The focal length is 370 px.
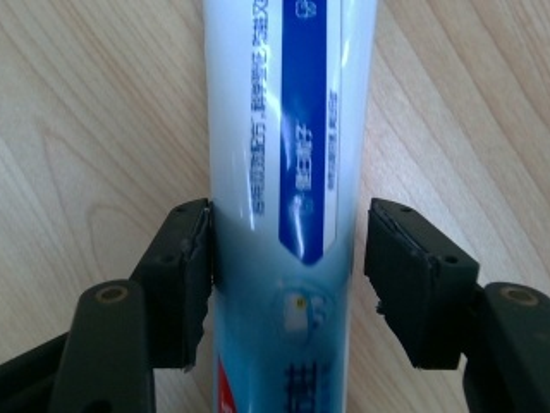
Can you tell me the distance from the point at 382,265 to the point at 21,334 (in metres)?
0.121

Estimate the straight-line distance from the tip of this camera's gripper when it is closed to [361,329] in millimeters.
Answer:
46

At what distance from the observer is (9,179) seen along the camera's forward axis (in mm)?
117

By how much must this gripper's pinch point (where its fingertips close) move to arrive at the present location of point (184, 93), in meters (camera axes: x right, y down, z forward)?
(-0.032, -0.042, 0.004)

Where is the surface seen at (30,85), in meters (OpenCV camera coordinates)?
(-0.078, -0.039, 0.114)

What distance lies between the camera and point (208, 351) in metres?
0.126

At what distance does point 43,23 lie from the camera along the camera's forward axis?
112 millimetres

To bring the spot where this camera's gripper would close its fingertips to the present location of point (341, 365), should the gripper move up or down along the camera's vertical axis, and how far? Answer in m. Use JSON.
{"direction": "down", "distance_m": 0.030}

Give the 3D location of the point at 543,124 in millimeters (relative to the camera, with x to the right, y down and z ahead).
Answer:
(84, -26, 121)

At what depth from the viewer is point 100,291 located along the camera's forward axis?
6.4cm

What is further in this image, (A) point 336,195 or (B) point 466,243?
(B) point 466,243

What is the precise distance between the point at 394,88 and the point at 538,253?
0.236 ft

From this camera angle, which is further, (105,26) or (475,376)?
(105,26)

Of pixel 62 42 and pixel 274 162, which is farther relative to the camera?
pixel 62 42

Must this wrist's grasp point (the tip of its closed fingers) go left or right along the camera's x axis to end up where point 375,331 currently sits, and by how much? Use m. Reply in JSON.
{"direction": "right", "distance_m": 0.030}

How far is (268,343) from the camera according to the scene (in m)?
0.081

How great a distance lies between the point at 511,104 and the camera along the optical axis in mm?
120

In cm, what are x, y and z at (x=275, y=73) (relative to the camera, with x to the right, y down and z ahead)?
(0.0, -2.7, 7.6)

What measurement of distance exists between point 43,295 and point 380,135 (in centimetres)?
12.3

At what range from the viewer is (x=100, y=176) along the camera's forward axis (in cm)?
11.8

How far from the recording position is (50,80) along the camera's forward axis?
114 millimetres

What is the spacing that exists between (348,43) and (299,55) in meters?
0.012

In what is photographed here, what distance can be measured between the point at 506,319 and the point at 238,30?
0.237 feet

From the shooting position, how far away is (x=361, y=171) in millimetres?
121

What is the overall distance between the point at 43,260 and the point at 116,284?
73mm
